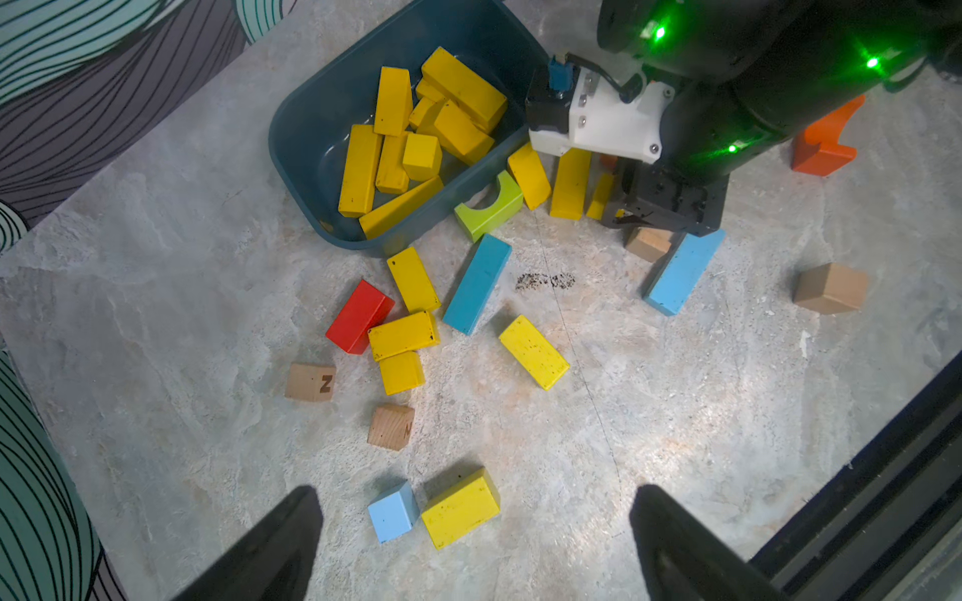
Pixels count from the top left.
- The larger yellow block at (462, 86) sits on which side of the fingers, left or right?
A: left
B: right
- A
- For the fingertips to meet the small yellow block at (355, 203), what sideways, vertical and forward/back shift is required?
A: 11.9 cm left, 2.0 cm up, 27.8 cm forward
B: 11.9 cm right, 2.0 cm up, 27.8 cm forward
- A
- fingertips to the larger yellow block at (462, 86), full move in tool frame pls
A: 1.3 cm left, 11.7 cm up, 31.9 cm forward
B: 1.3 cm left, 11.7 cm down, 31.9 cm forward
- A
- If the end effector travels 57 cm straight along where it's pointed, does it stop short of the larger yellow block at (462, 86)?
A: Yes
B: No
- B
